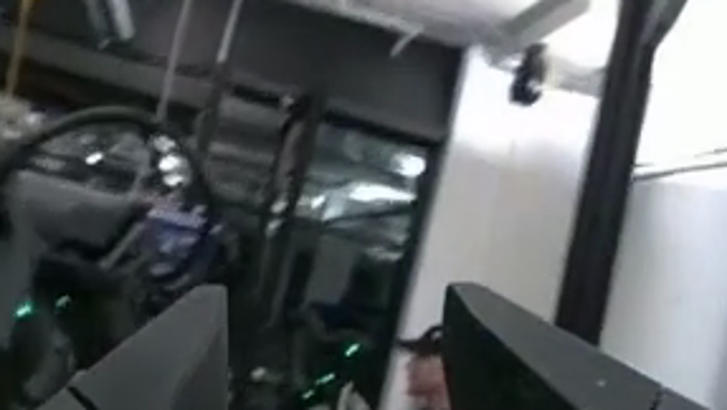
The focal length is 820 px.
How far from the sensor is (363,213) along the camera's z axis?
5.38m

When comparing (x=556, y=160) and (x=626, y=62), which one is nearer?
(x=626, y=62)

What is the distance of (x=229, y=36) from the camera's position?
5.28 m

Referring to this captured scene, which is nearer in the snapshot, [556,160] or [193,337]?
[193,337]

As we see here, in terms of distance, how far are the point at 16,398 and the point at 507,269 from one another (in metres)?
5.04

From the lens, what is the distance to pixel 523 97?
5.09 meters

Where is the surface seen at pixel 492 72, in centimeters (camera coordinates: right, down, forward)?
(80.1, -84.5, 529.5)

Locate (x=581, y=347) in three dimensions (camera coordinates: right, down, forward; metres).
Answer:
(0.022, 0.015, 0.088)

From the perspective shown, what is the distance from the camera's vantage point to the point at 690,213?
14.827 feet

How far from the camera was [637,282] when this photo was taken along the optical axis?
451.6cm

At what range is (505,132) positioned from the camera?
207.30 inches

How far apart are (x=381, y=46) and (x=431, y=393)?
3.45 metres

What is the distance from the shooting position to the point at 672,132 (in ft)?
13.73

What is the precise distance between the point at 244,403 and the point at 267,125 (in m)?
3.10

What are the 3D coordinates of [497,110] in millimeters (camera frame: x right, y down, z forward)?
(824, -599, 5256)

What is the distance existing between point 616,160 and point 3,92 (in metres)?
5.02

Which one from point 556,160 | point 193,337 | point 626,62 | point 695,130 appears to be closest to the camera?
point 193,337

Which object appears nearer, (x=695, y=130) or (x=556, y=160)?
(x=695, y=130)

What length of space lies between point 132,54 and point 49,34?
1.827 feet

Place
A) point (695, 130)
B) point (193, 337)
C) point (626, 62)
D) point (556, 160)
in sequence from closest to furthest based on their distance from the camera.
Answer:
1. point (193, 337)
2. point (626, 62)
3. point (695, 130)
4. point (556, 160)

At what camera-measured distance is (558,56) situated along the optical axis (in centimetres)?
511.9

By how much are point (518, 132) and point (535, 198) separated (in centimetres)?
42.7

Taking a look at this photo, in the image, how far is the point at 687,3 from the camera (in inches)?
30.40
